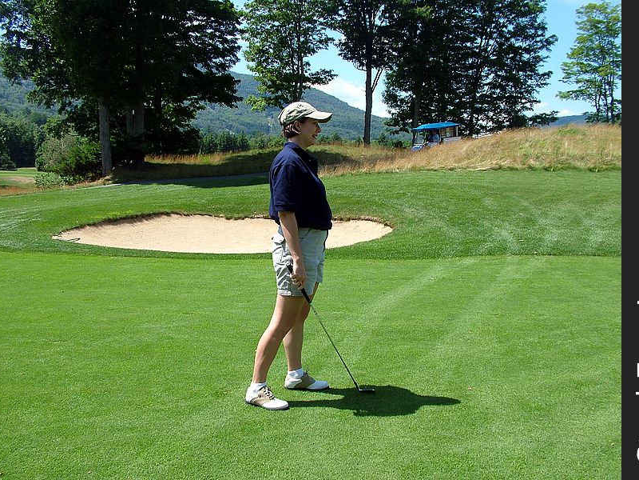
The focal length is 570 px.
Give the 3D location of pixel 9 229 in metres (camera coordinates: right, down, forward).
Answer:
(-8.34, -0.29, 15.44)

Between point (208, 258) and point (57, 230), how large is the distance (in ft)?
18.7

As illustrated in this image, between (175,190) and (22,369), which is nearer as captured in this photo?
(22,369)

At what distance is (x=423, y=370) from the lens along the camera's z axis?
4.36 metres

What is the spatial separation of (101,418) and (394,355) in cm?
235

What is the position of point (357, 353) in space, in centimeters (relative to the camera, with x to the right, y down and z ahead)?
(33, 97, 487)

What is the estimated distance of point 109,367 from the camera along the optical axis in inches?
173

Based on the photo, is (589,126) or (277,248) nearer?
(277,248)

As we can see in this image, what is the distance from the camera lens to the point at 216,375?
4281 mm

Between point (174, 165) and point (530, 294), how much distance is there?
95.9 feet

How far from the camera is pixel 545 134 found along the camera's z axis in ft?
89.3

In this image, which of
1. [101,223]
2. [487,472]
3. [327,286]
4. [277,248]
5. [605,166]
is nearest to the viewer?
[487,472]

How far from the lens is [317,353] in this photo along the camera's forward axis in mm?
4935

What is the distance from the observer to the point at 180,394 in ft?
12.7

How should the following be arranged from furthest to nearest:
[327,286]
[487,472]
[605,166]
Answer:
[605,166]
[327,286]
[487,472]

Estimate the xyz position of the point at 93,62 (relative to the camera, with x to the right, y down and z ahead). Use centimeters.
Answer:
(-1163, -912, 2948)

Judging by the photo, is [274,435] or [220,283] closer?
[274,435]

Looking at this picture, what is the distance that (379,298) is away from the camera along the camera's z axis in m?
6.99

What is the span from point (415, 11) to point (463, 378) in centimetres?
4719

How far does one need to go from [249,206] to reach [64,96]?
23089mm

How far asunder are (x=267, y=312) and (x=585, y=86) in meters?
55.0

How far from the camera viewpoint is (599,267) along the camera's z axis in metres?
9.44

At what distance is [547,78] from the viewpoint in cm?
5401
